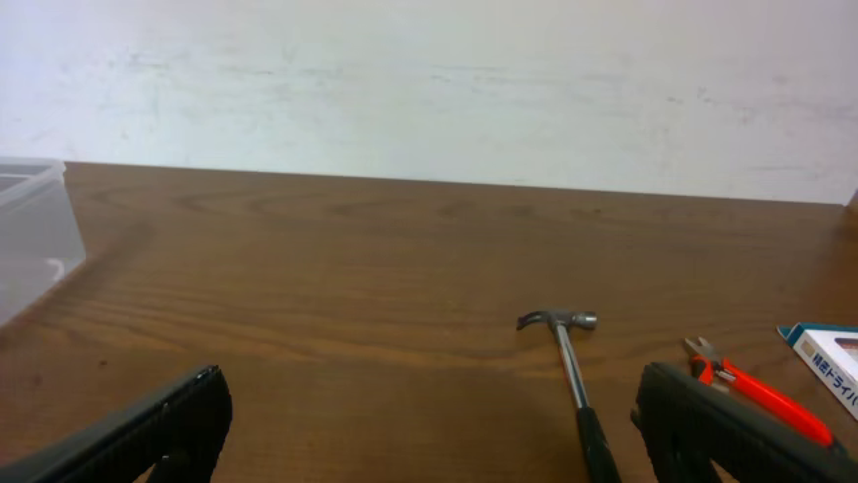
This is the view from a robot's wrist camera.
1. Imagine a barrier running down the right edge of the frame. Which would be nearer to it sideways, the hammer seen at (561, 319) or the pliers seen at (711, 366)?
The pliers.
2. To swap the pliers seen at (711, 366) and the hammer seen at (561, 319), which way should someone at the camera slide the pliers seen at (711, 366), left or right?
Left.
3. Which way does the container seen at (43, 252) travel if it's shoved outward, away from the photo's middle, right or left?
Left.
